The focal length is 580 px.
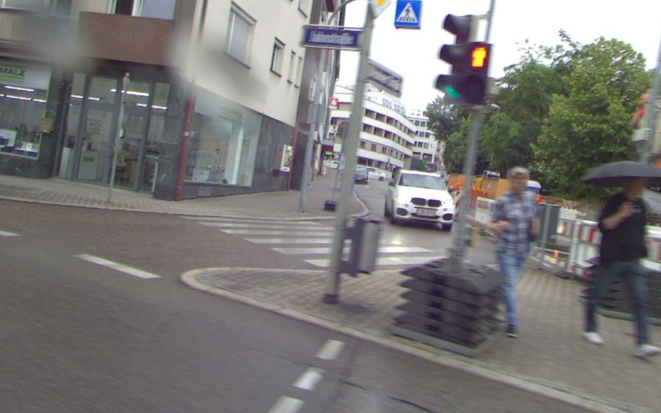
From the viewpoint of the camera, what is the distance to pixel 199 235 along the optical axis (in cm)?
1070

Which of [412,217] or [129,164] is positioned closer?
[412,217]

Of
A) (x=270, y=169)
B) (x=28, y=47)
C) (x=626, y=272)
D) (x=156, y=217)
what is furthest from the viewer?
(x=270, y=169)

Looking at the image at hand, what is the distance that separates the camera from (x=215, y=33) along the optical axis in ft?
56.0

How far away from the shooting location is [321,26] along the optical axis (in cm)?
657

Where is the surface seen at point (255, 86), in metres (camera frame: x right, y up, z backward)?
(-2.65, 4.09, -20.50)

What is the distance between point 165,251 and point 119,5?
43.9 ft

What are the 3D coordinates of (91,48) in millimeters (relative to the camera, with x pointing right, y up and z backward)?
(-6560, 4185, -16009)

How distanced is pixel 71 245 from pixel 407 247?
6.80 metres

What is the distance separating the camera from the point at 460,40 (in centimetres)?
554

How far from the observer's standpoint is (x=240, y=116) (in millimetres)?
19595

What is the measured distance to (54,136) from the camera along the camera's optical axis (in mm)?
17083

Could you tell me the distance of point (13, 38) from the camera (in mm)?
16643

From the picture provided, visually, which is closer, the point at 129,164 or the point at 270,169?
the point at 129,164

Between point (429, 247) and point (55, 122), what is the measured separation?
447 inches

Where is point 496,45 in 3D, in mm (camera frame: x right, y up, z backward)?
(1525, 1418, -5238)

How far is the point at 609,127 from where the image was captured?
29541 mm

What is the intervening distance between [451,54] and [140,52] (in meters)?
12.2

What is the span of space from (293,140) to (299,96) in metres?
1.87

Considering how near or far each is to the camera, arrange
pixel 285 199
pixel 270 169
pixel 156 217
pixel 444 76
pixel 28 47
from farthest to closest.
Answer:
pixel 270 169, pixel 285 199, pixel 28 47, pixel 156 217, pixel 444 76

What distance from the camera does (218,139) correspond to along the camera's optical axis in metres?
22.5

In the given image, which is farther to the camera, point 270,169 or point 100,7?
point 270,169

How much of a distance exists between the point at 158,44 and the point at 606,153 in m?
25.7
